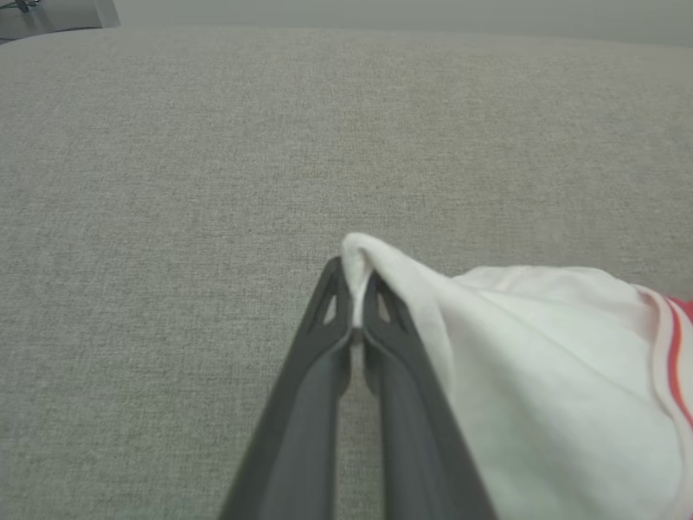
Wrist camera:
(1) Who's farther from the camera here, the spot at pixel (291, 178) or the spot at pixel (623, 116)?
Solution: The spot at pixel (623, 116).
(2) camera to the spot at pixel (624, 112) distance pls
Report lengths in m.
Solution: 0.278 m.
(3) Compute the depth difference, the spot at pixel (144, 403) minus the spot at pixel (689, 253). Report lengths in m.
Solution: -0.050 m.
